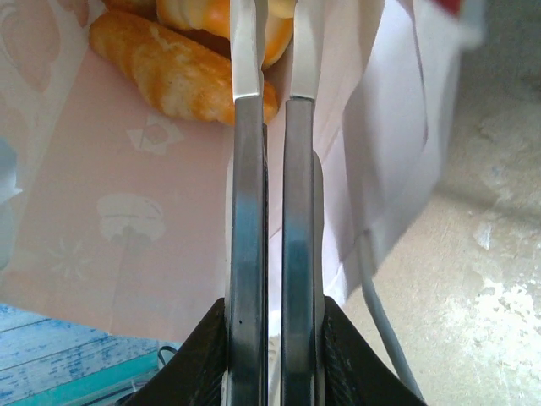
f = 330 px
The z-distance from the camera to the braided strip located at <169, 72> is 0.211 meters.
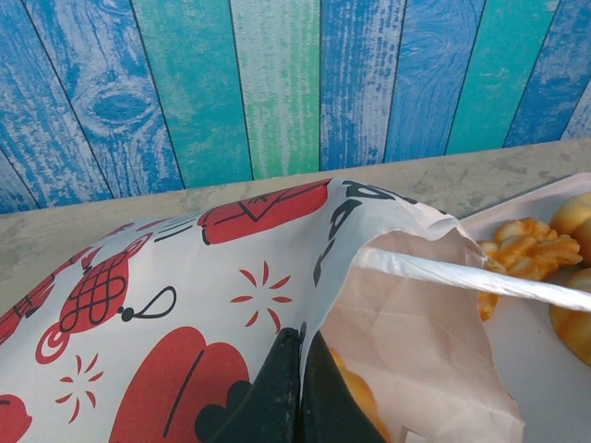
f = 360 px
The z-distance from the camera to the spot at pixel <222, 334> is 0.125 meters.
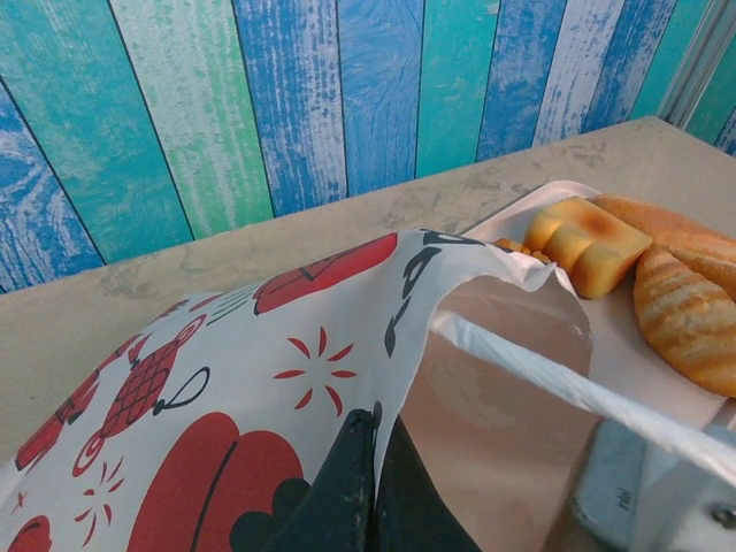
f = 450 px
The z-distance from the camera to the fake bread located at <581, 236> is 0.409 meters.
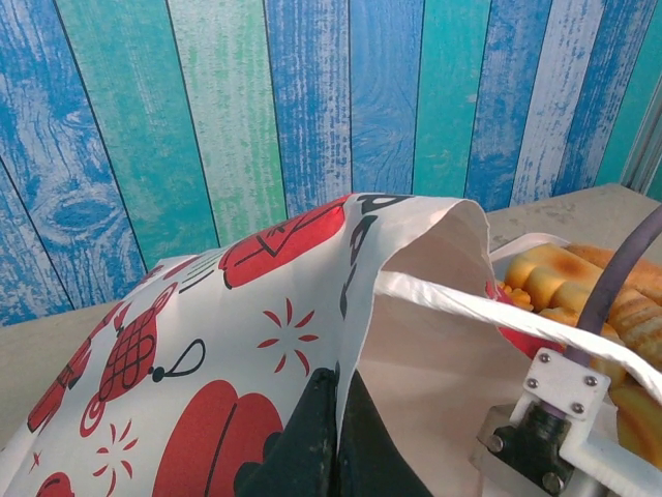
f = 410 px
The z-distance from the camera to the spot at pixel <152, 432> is 0.131 meters.
